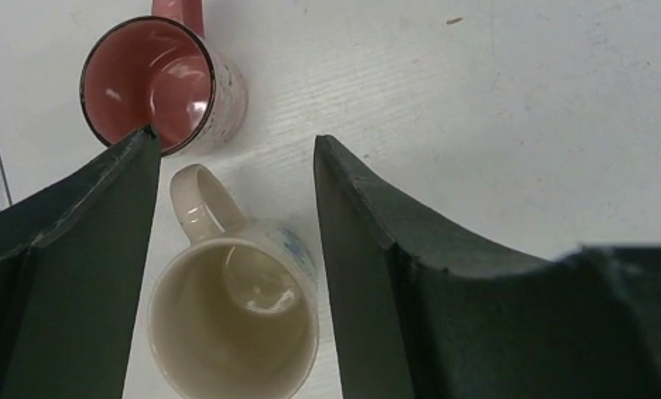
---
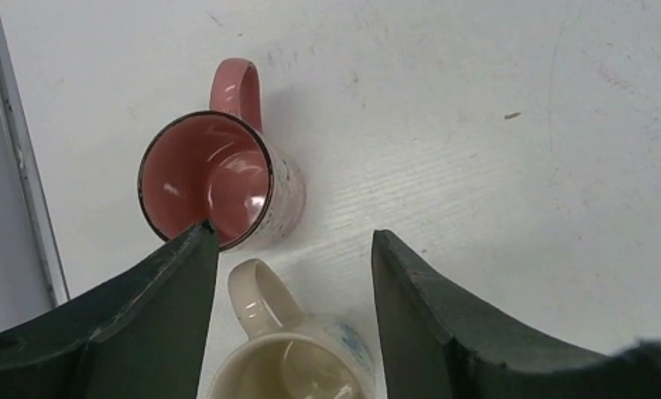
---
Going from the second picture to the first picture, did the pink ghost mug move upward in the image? Yes
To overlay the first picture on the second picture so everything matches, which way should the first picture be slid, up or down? Down
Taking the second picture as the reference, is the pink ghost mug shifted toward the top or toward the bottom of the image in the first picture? Toward the top
